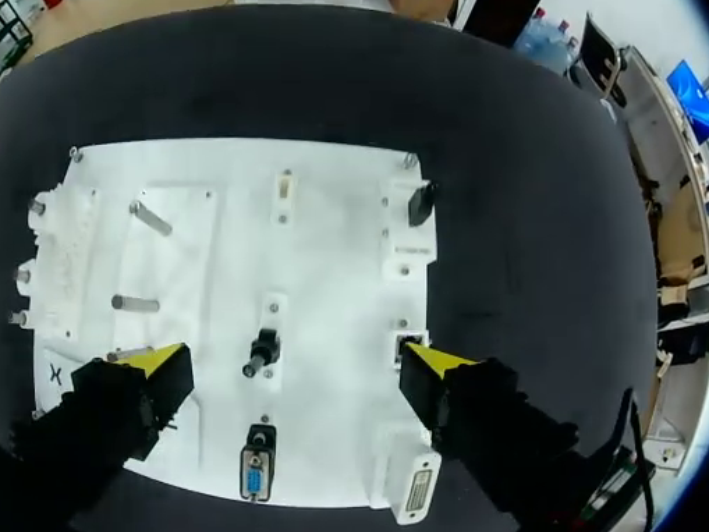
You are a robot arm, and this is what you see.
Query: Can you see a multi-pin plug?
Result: yes
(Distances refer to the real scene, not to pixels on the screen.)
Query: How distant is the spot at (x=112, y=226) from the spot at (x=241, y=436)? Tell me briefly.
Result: Just about 16.9 cm.
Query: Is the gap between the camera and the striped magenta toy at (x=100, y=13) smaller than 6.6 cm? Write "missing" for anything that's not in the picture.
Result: missing
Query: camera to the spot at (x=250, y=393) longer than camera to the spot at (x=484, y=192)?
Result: no
